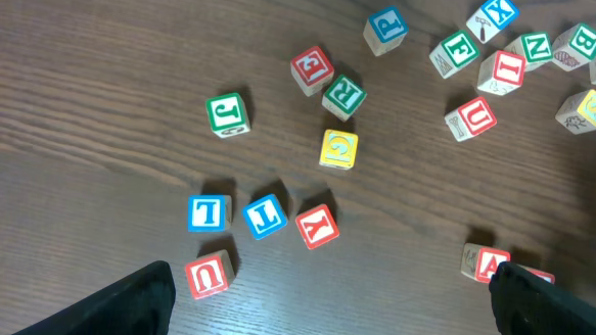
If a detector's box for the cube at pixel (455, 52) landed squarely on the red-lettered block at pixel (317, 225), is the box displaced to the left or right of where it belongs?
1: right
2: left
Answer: 2
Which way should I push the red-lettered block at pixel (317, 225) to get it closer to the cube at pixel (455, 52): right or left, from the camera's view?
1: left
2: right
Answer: 2
